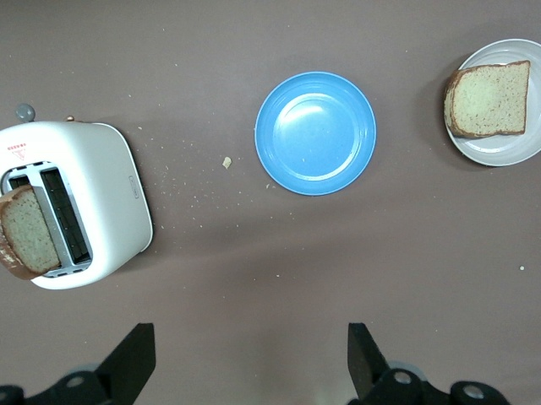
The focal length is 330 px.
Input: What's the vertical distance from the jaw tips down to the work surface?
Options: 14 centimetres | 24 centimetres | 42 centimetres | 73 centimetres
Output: 42 centimetres
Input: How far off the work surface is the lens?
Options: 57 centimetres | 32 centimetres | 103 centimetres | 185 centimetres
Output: 57 centimetres
